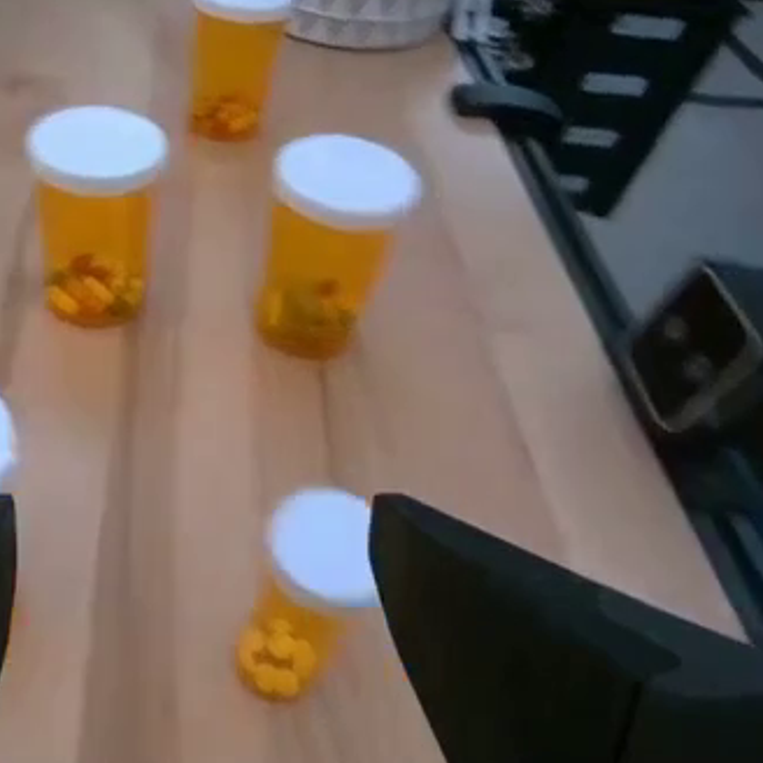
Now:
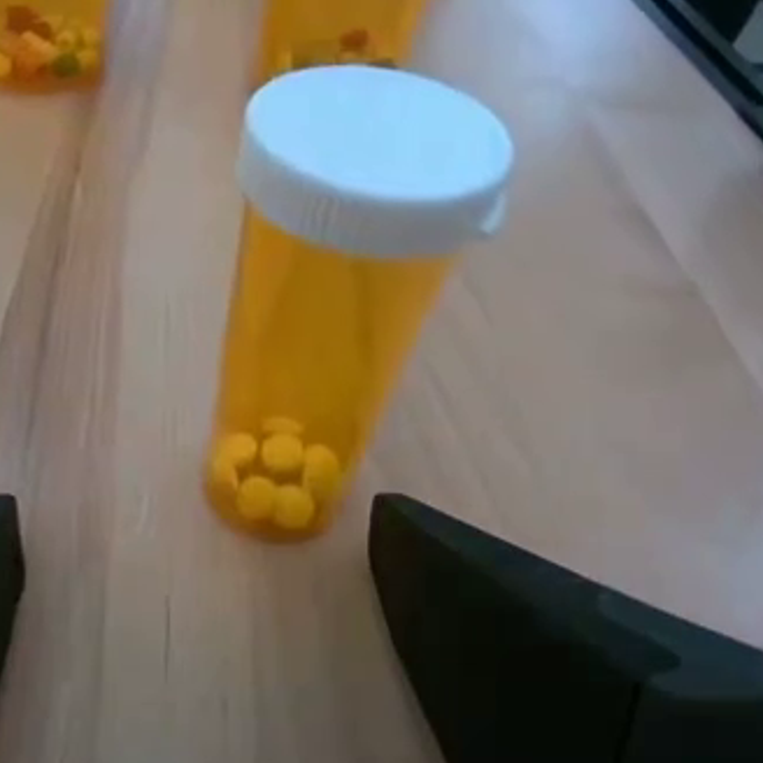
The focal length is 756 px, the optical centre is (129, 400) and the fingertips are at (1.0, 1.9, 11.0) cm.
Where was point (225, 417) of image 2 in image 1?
[247, 618]
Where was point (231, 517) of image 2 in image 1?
[251, 687]
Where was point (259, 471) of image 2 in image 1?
[267, 659]
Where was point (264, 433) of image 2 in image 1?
[269, 631]
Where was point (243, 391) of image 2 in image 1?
[258, 603]
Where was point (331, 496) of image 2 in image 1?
[307, 675]
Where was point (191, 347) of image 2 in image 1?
[221, 558]
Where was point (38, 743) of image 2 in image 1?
out of view
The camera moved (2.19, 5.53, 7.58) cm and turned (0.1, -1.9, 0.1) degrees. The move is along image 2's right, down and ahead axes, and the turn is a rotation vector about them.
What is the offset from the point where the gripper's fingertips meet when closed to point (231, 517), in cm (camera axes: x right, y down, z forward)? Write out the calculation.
In image 1: (251, 687)
Lens distortion: small
With the camera's turn undone = (251, 687) rotated by (-0.1, 1.9, -0.1) degrees = (277, 690)
Shift in y = 690 - 517 = 173 px
Pixels from centre = 690 - 400 = 290 px
Depth = (focal length * move down - pixels from centre * move ahead) / shift = (756 * 5.53 - 290 * 7.58) / 173 = (4180.68 - 2198.2) / 173 = 1982.48 / 173 = 11.5 cm
Right of the camera = (x - centre x) * depth / focal length = (231 - 129) * 11.5 / 756 = 1.6 cm
Down from the camera = (y - centre y) * depth / focal length = (517 - 400) * 11.5 / 756 = 1.8 cm
From the fingertips = (right, down, depth) - fingertips = (1.6, 1.8, 11.5) - (1.0, 1.9, 11.0) = (0.6, -0.1, 0.5) cm
Between the fingers? yes
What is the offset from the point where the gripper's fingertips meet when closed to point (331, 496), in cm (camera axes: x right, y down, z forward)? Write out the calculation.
In image 1: (307, 675)
Lens distortion: small
With the camera's turn undone = (307, 675) rotated by (-0.1, 1.9, -0.1) degrees = (334, 678)
Shift in y = 678 - 496 = 182 px
Pixels from centre = 678 - 400 = 278 px
Depth = (focal length * move down - pixels from centre * move ahead) / shift = (756 * 5.53 - 278 * 7.58) / 182 = (4180.68 - 2107.24) / 182 = 2073.44 / 182 = 11.4 cm
Right of the camera = (x - centre x) * depth / focal length = (331 - 129) * 11.4 / 756 = 3.0 cm
Down from the camera = (y - centre y) * depth / focal length = (496 - 400) * 11.4 / 756 = 1.4 cm
From the fingertips = (right, down, depth) - fingertips = (3.0, 1.4, 11.4) - (1.0, 1.9, 11.0) = (2.0, -0.5, 0.4) cm
Between the fingers? maybe
